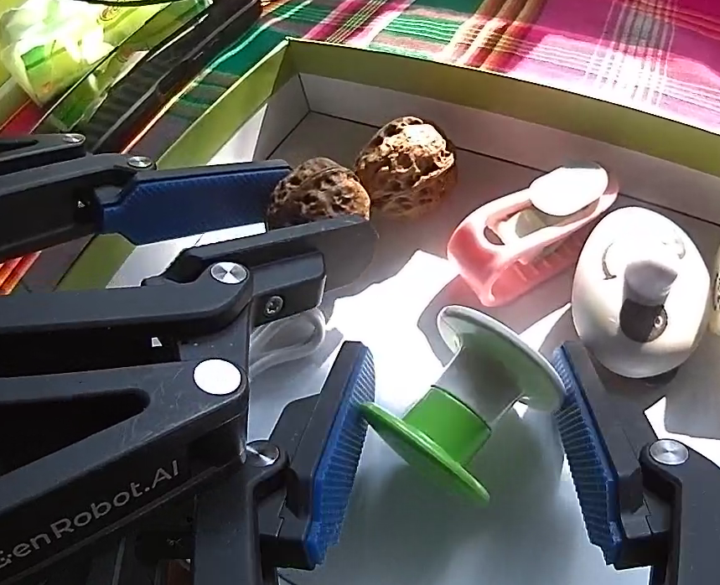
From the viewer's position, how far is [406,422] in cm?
9.4

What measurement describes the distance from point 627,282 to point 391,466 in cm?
7.2

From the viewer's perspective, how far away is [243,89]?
0.16m

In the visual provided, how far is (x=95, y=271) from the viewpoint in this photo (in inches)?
5.42

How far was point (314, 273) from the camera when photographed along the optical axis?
11.2cm

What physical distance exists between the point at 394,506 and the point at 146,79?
218 millimetres

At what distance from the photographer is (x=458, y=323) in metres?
0.10

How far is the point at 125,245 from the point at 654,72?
208 mm

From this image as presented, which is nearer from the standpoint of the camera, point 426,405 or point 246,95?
point 426,405

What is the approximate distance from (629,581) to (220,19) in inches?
11.29

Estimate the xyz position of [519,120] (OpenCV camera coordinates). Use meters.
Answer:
(0.047, -0.052, 0.143)

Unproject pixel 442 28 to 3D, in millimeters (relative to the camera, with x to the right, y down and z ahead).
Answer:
(35, -121, 213)

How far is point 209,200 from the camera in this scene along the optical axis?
0.13 meters

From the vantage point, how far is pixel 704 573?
0.158 ft

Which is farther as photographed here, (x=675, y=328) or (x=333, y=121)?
(x=333, y=121)

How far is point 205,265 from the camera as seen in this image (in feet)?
0.32

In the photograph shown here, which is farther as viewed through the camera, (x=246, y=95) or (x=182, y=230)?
(x=246, y=95)

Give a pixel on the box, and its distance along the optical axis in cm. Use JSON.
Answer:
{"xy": [629, 127], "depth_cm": 12.3}
